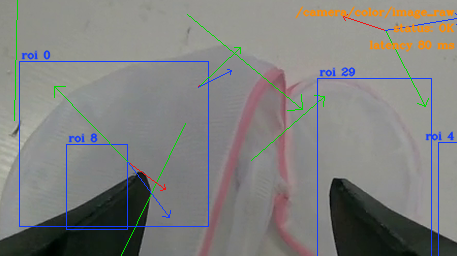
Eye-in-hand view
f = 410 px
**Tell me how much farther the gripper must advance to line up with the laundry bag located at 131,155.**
0.089 m.

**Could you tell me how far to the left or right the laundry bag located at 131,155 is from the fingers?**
0.081 m left.

